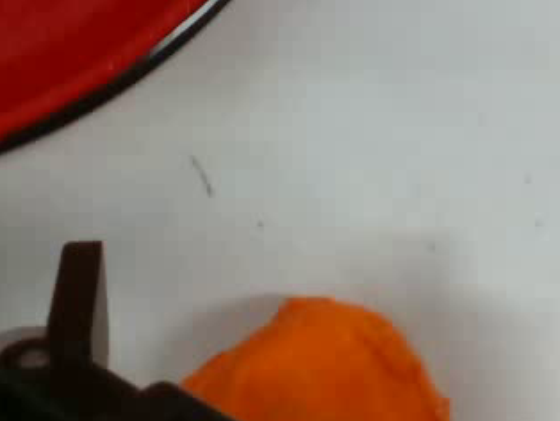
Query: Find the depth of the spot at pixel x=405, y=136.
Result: Approximately 0.249m.
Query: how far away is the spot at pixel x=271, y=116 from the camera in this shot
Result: It's 0.249m away.
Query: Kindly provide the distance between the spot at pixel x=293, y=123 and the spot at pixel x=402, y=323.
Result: About 0.051m apart.
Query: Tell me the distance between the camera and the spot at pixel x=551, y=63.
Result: Looks like 0.253m.
